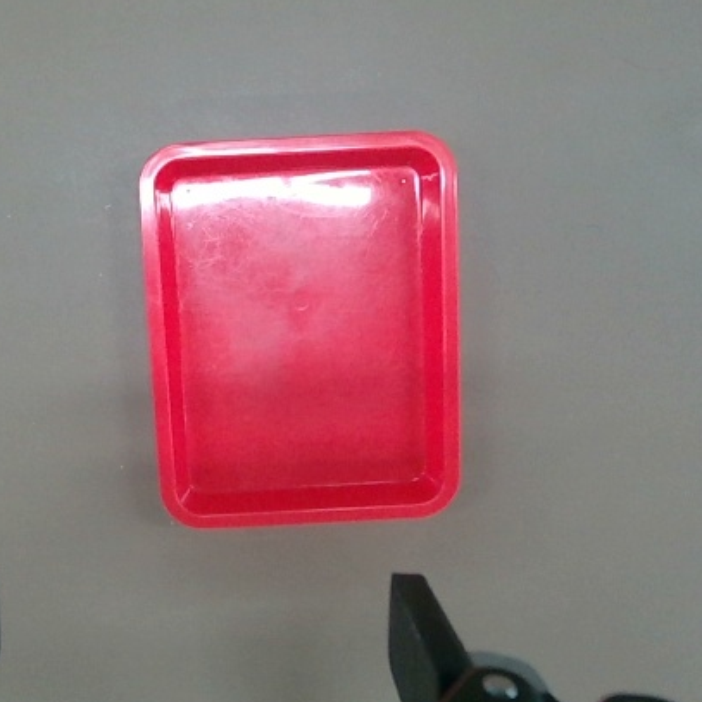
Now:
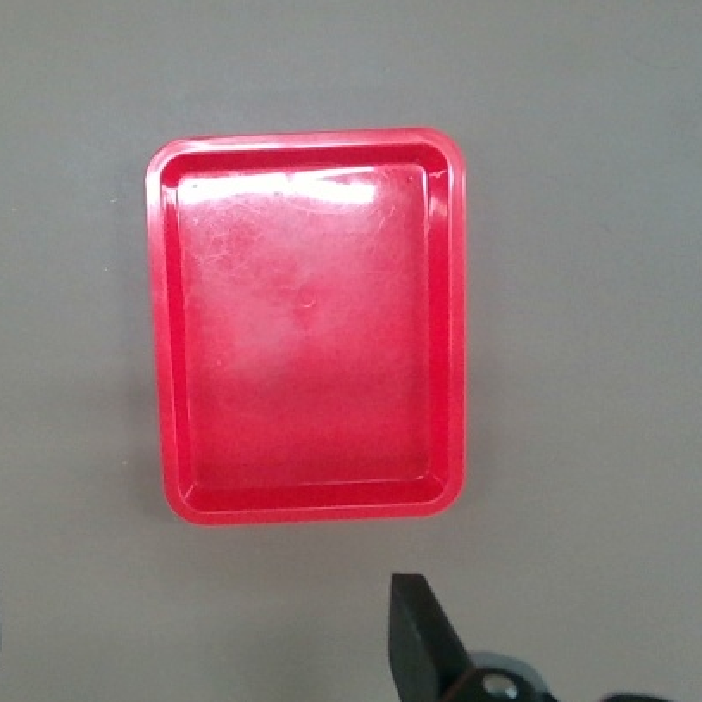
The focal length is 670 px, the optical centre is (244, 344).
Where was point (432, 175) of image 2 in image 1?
[424, 178]
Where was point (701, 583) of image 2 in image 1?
[698, 582]
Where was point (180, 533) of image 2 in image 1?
[177, 537]
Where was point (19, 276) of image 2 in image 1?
[15, 282]
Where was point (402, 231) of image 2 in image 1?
[395, 234]
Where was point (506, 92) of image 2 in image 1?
[497, 94]
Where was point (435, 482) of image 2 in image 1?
[431, 483]
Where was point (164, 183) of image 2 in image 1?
[158, 188]
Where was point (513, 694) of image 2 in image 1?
on the gripper
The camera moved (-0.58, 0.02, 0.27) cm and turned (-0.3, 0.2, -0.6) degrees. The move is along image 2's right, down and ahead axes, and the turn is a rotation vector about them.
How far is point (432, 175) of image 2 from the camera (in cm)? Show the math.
In image 1: (424, 178)
Lens distortion: small
Corrected for the turn = (424, 178) rotated by (0.3, -0.2, 0.6) degrees = (423, 176)
Shift in x = 423 - 432 = -9 px, too small to triangulate
Depth by eye ≈ 57.0 cm
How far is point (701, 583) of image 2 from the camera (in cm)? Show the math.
In image 1: (698, 582)
Lens distortion: too large to triangulate
Depth by eye ≈ 62.9 cm
